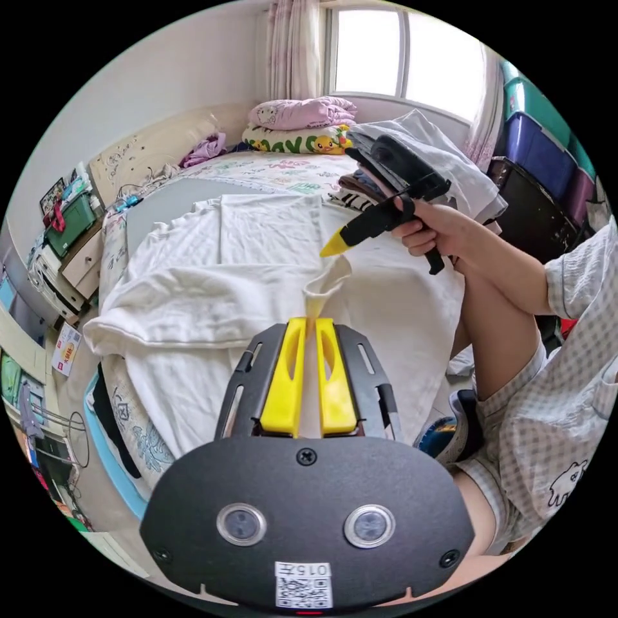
[request] depth from camera for pixel (168,338)
I need it in inches.
[reply] 8.4 inches
[request] depth from camera for pixel (405,381)
I need it in inches.
[reply] 7.5 inches
[request] depth from camera for pixel (360,188)
I need it in inches.
[reply] 17.1 inches
[request] depth from camera for pixel (415,238)
I need it in inches.
[reply] 7.9 inches
[request] depth from camera for pixel (362,170)
I need it in inches.
[reply] 15.8 inches
[request] depth from camera for pixel (206,365)
I need it in inches.
[reply] 7.6 inches
[request] How far is pixel (385,284) from me, looking through this camera in inches?
[reply] 10.2 inches
[request] Now find how far pixel (360,188) is from pixel (385,284). I need it in inches.
[reply] 14.2 inches
